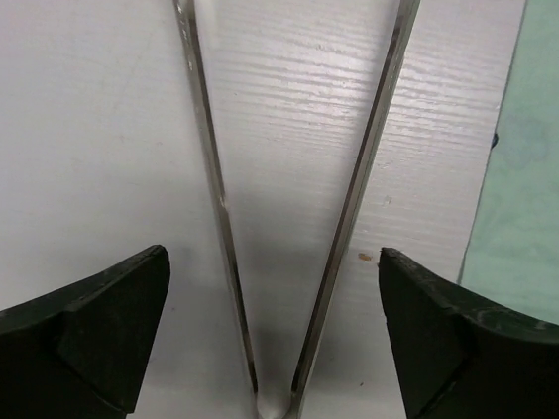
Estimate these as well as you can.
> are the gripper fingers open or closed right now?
open
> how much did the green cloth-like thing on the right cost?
can't tell from the photo
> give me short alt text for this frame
Metal tongs lie on a pale surface between two black gripper fingers, with a light green item at the right edge.
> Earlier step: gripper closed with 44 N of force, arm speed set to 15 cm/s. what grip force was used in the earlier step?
44 N
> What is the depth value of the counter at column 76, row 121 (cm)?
18.4 centimeters
